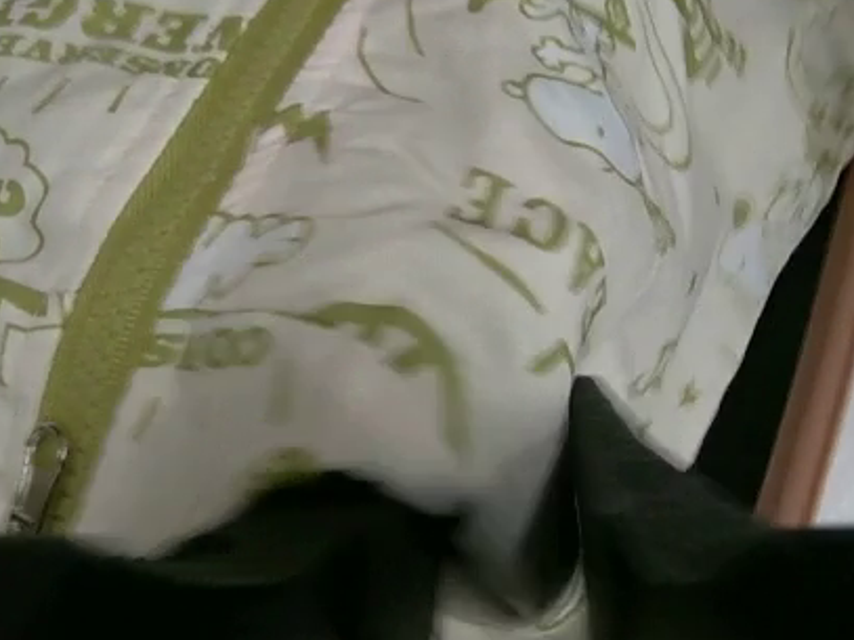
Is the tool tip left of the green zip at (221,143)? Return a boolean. False
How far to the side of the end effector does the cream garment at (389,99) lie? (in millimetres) 22 mm to the left
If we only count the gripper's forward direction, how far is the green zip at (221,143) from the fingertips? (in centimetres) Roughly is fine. 3 cm
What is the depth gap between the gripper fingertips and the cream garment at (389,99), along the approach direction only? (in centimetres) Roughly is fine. 4 cm
